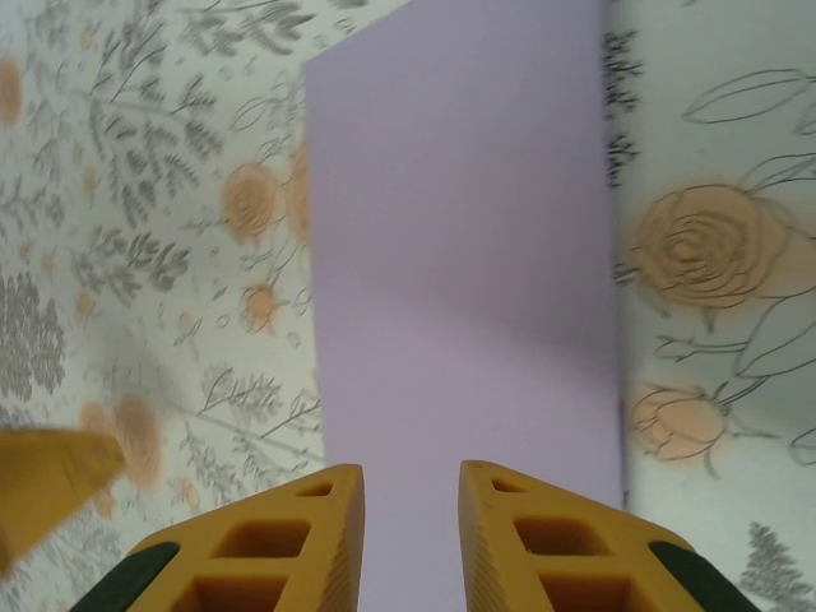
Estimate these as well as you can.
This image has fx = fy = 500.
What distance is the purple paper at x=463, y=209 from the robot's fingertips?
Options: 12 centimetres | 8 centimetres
8 centimetres

